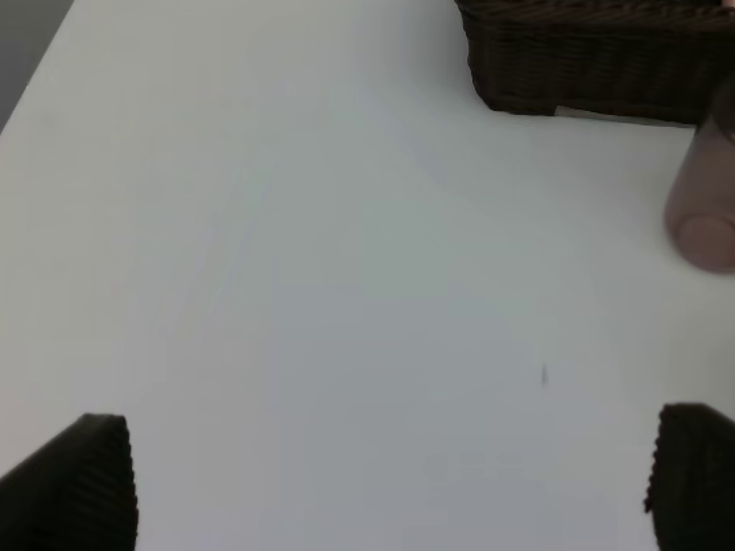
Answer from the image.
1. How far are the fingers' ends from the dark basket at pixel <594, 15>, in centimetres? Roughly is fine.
About 38 cm straight-line.
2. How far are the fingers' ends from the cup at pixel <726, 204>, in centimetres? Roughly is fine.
About 35 cm straight-line.
